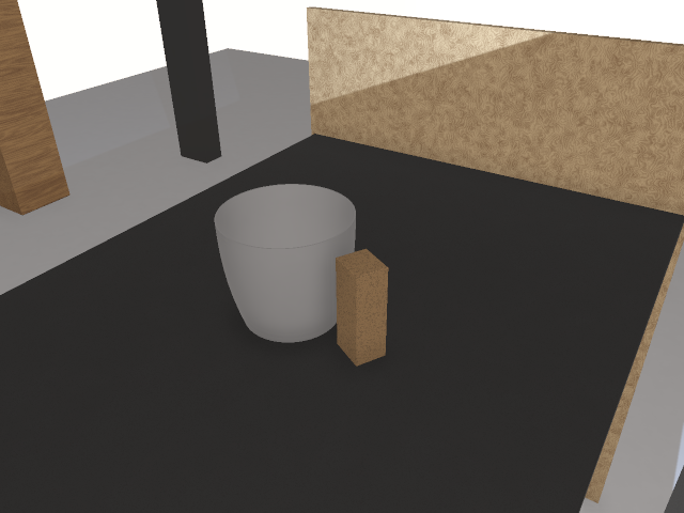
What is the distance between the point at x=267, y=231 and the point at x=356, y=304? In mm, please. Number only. 263
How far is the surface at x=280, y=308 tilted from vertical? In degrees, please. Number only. 9
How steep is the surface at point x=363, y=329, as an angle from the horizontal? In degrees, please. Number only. 90
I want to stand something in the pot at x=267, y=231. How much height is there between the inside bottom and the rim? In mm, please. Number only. 172
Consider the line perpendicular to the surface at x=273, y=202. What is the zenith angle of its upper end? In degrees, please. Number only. 88
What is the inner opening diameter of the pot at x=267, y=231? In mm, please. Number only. 202
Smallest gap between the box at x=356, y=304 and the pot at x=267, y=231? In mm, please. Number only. 8
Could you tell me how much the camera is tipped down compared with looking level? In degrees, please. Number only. 31
